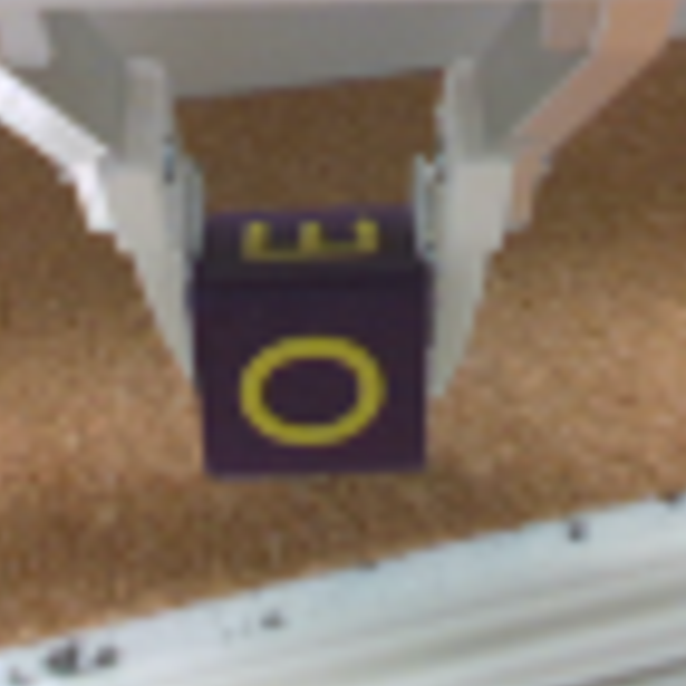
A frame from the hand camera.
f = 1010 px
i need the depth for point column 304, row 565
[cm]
It's roughly 19.4 cm from the lens.
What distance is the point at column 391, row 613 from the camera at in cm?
Close to 19.5 cm.
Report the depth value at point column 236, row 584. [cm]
About 19.1 cm.
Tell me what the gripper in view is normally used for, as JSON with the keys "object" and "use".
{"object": "gripper", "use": "grasping and holding objects"}
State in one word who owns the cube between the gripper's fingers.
Unknown
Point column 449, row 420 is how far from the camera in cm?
About 23.2 cm from the camera.
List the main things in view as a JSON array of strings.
["dark purple cube with yellow markings", "two-fingered gripper", "brown speckled surface", "pale ridged strip with dark marks"]
